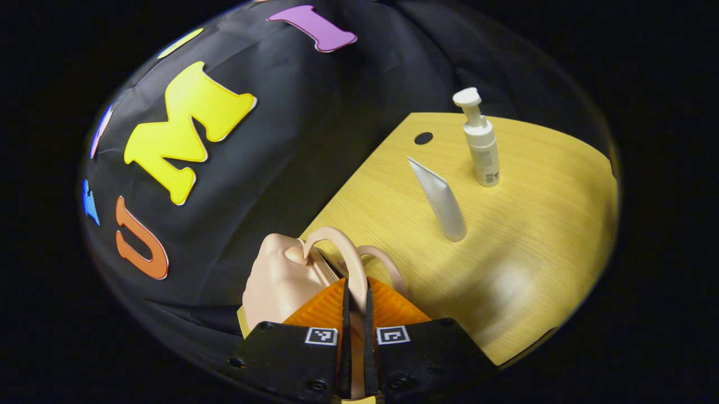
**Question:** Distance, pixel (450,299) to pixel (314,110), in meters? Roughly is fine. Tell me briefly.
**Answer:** In the real scene, pixel (450,299) and pixel (314,110) are separated by 0.53 m, point to point.

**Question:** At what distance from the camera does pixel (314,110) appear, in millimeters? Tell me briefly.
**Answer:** In this image, the depth of pixel (314,110) is roughly 390 mm.

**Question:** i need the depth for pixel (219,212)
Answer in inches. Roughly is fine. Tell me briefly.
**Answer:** The depth of pixel (219,212) is 15 in.

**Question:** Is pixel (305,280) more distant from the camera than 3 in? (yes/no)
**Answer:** Yes.

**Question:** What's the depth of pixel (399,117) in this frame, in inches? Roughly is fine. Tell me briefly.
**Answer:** The camera is separated from pixel (399,117) by 21 in.

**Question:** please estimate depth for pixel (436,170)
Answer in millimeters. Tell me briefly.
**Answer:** The distance between the lens and pixel (436,170) is 359 mm.

